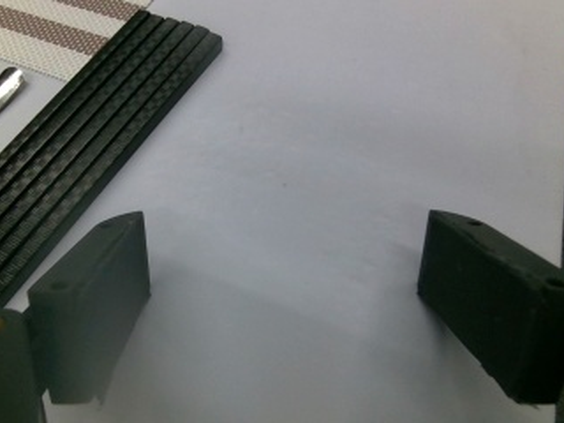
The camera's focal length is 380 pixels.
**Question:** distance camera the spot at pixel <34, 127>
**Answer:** 4.7 in.

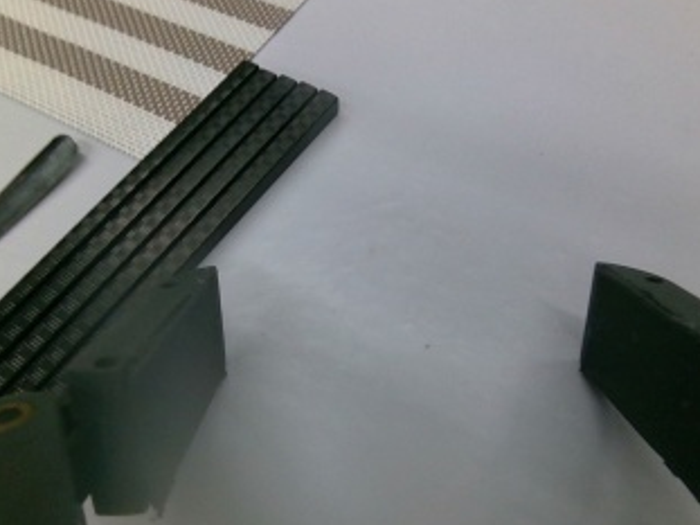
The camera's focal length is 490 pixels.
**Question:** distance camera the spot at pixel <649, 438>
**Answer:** 2.8 in.

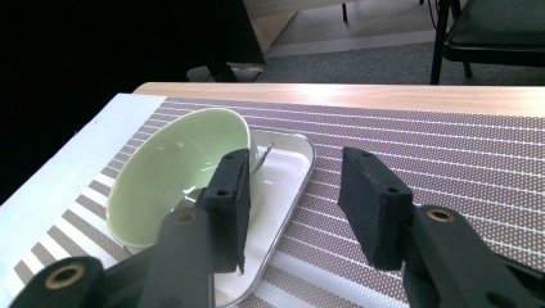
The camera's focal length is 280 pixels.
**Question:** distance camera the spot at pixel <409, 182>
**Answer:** 7.9 in.

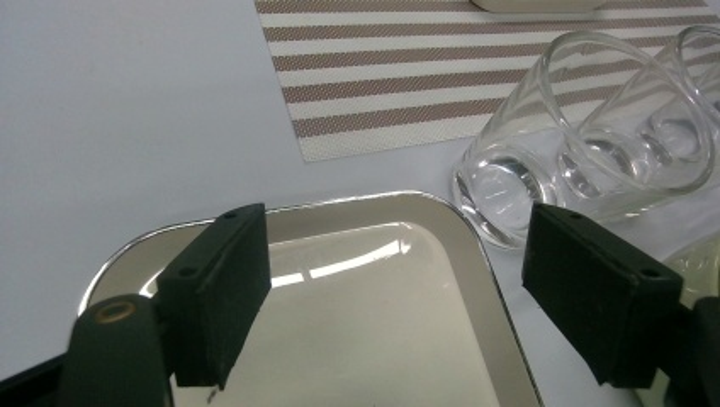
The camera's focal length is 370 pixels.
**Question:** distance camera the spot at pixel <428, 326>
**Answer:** 6.6 in.

